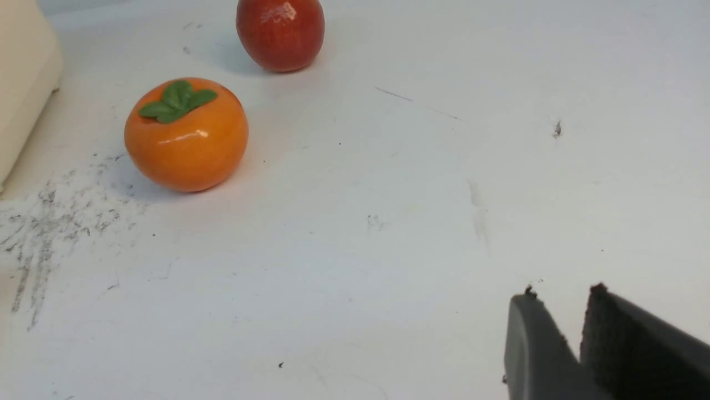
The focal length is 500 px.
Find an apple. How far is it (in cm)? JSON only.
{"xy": [279, 24], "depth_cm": 42.2}
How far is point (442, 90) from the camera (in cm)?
41.2
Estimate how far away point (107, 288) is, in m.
0.305
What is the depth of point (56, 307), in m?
0.299
